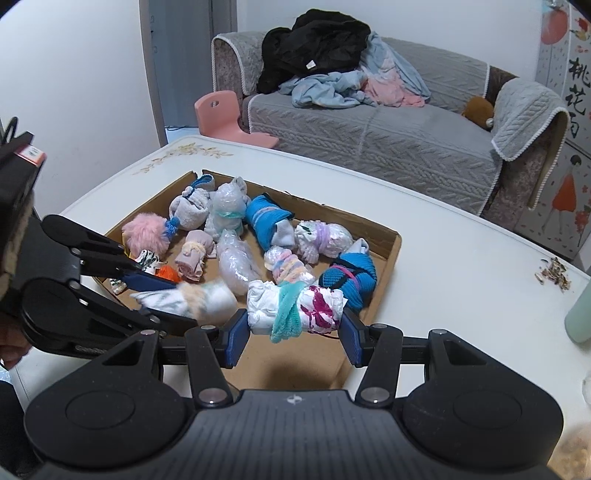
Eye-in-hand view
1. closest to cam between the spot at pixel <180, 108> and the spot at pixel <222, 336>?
Pretty sure it's the spot at pixel <222, 336>.
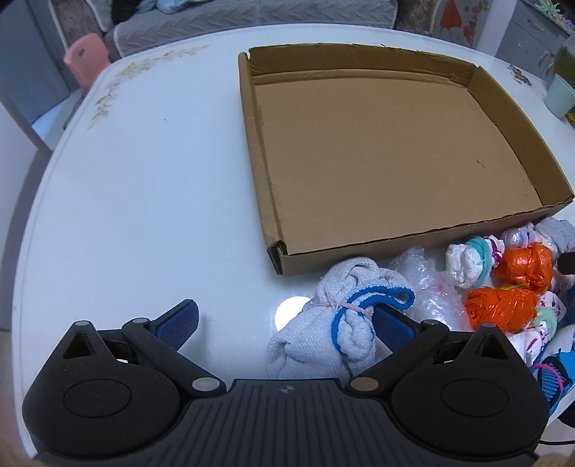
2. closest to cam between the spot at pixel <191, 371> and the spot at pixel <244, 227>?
Pretty sure it's the spot at pixel <191, 371>.
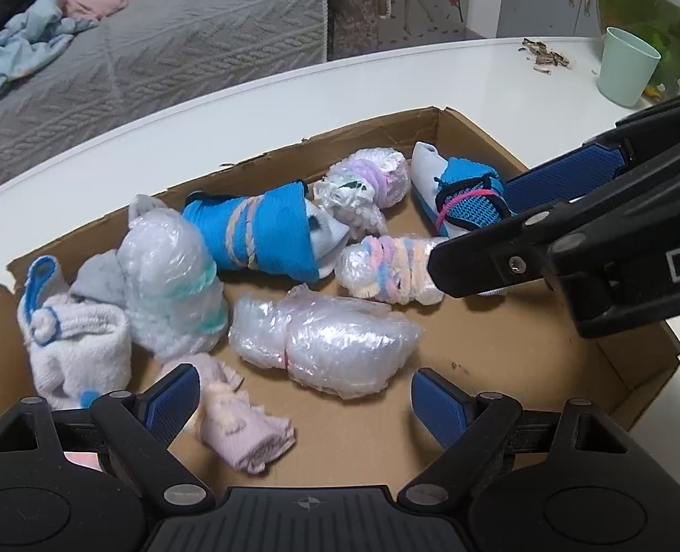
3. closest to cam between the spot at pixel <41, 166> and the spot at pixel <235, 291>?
Pretty sure it's the spot at pixel <235, 291>.
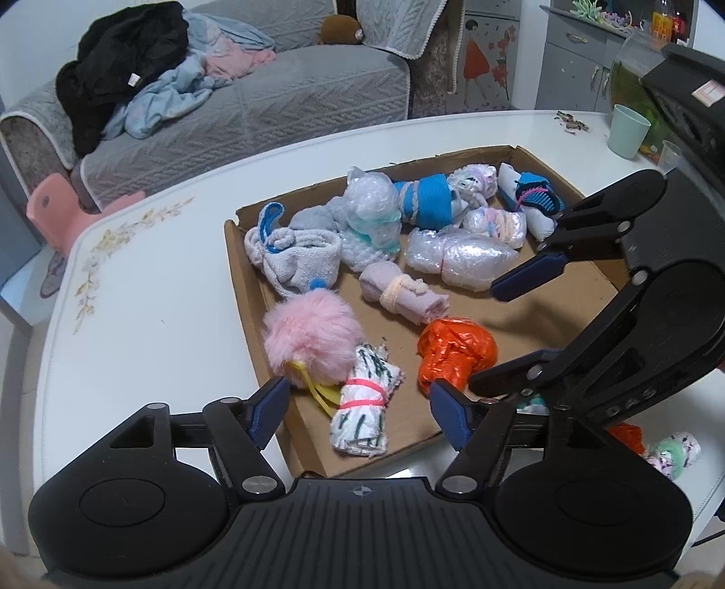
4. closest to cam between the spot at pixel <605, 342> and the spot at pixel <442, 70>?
Pretty sure it's the spot at pixel <605, 342>.
